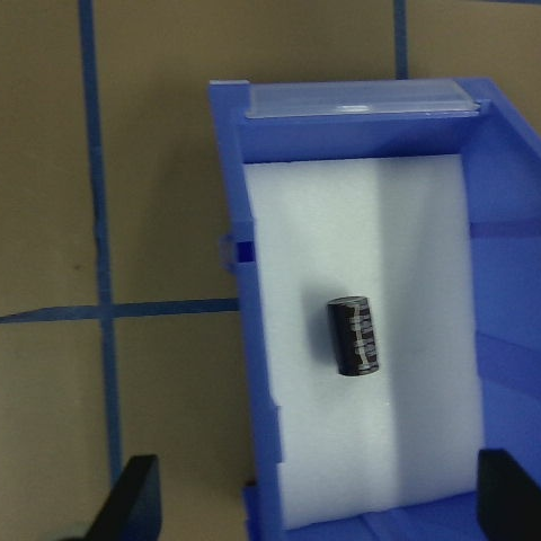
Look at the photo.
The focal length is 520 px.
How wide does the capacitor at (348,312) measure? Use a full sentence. Width-wise, the capacitor at (348,312) comes in at 2.9cm.
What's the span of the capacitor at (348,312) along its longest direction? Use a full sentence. The estimated length of the capacitor at (348,312) is 5.7cm.
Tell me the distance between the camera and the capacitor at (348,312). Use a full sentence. The capacitor at (348,312) appears at a camera distance of 37.3cm.
